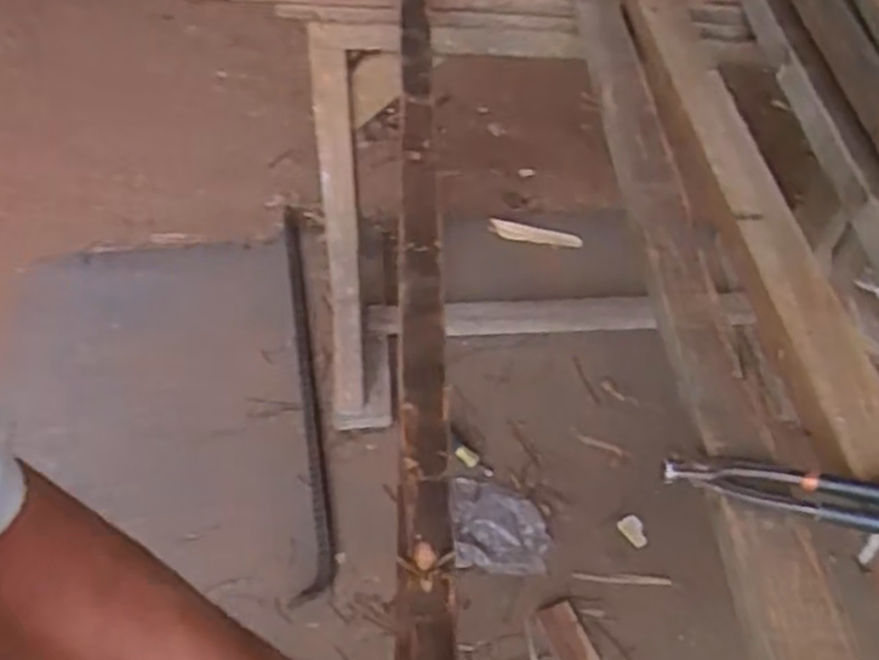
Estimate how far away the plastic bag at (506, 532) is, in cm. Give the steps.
Edge pixels: (451, 536), (551, 536)
Real span ~ 16.7 cm
Span in the image = 551 - 451 = 100 px
Focal length ~ 870 px
Distance from the camera = focal length * real span / span in the image = 870 * 16.7 / 100 = 145.3 cm
